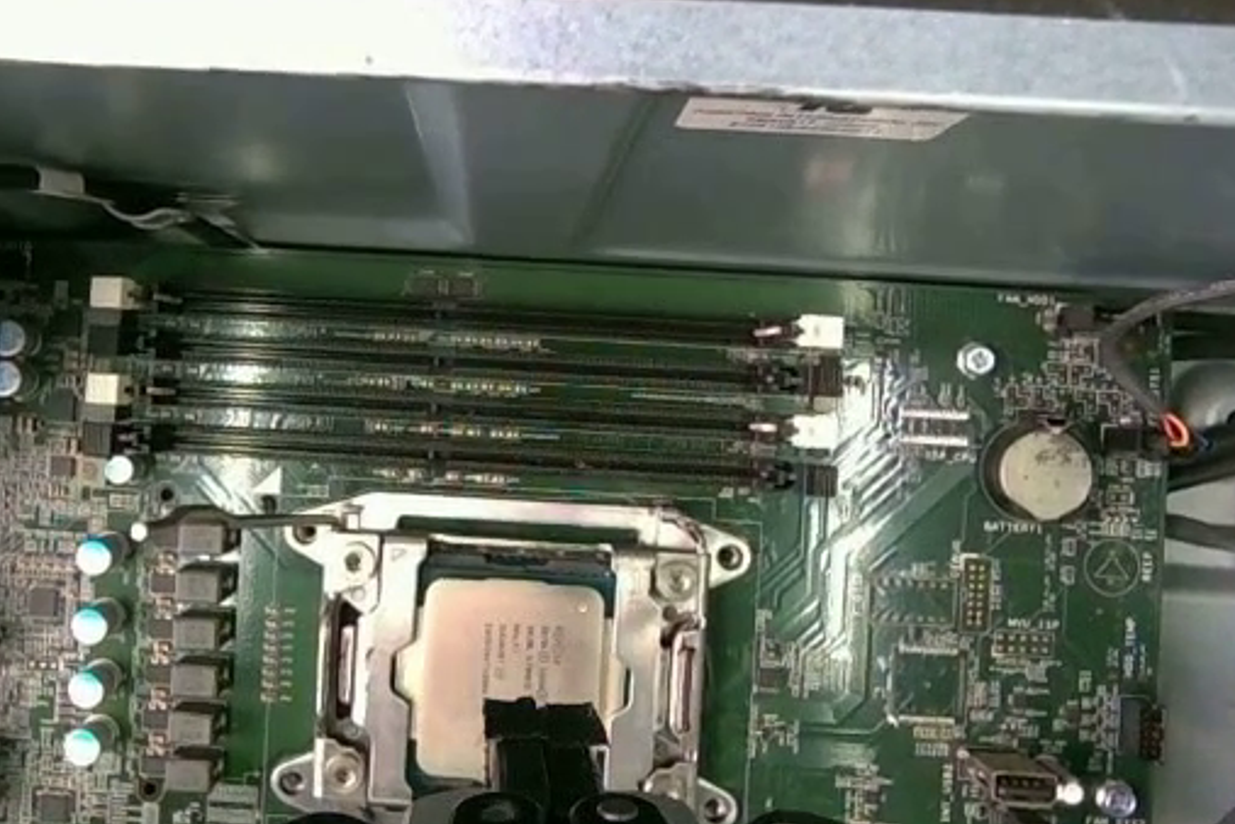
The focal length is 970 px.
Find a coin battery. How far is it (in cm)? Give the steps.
Pixel: (1038, 476)
Endpoints: (982, 475), (1094, 475)
Size in pixels = 1094 − 982 = 112 px
Actual size ≈ 2.3 cm
Distance from the camera = focal length × actual size ÷ size in pixels = 970 × 2.3 ÷ 112 = 19.9 cm
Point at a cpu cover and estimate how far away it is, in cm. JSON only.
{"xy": [339, 652], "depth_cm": 21.0}
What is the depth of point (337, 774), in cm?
20.8
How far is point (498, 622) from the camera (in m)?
0.205
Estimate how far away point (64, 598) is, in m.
0.216
